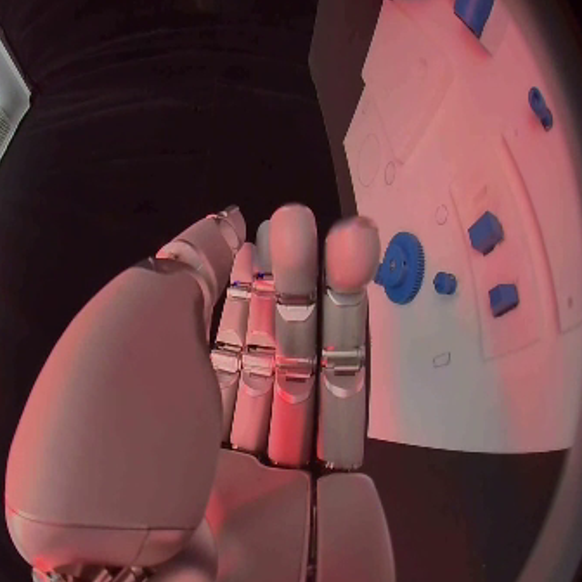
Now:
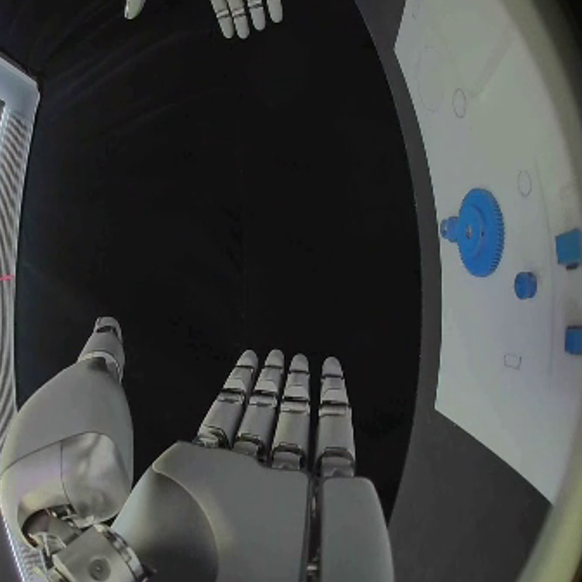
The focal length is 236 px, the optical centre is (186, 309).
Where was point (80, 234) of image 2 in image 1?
[31, 250]
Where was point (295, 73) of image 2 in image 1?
[259, 163]
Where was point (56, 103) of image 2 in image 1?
[42, 119]
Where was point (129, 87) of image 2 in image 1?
[112, 131]
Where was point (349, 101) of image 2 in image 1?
[301, 196]
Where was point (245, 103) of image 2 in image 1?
[210, 176]
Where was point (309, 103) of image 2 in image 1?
[266, 190]
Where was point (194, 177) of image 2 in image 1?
[151, 228]
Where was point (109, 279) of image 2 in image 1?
[49, 302]
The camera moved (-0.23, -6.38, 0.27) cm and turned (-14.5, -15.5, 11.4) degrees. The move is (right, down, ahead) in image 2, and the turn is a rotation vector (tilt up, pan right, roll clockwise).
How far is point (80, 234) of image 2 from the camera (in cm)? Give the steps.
Match in image 1: (31, 250)
Lens distortion: too large to triangulate
Depth by eye ≈ 99.4 cm
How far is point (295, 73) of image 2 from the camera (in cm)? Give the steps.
Match in image 1: (259, 163)
Lens distortion: too large to triangulate
Depth by eye ≈ 54.0 cm
